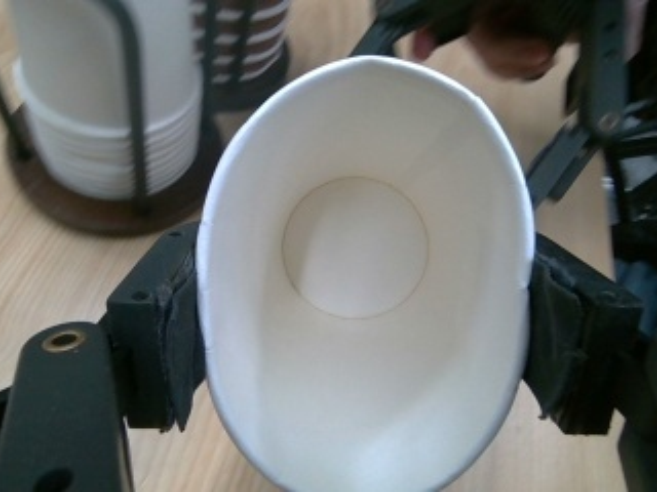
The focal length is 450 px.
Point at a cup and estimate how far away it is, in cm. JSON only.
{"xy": [360, 277], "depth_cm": 15.8}
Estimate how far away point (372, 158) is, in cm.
12.8
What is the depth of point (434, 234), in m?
0.14
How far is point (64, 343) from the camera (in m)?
0.07
